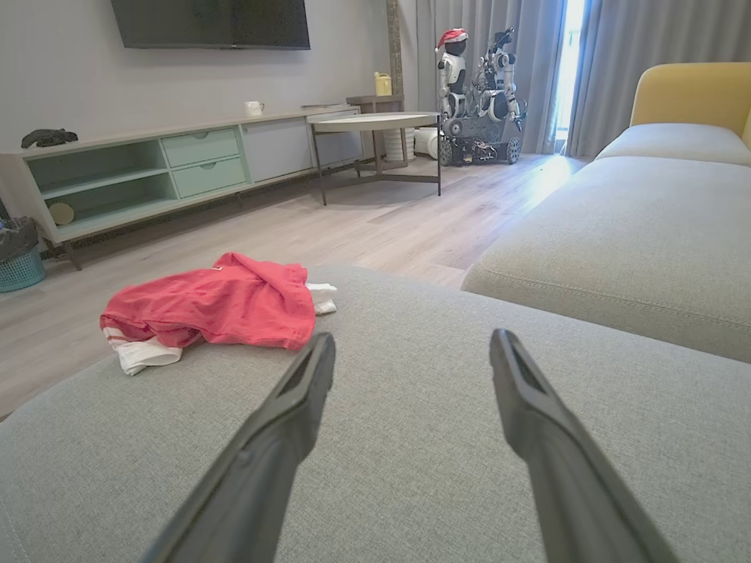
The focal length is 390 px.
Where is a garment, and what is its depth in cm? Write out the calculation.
Location: (218, 301)
Edge pixels: (111, 299), (313, 302)
Size in pixels = √((313 − 111)² + (302 − 299)²) = 202 px
Actual size ≈ 22.4 cm
Depth = focal length × actual size ÷ size in pixels = 390 × 22.4 ÷ 202 = 43.2 cm
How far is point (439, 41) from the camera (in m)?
3.410
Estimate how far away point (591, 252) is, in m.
0.635
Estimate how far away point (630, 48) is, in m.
2.888
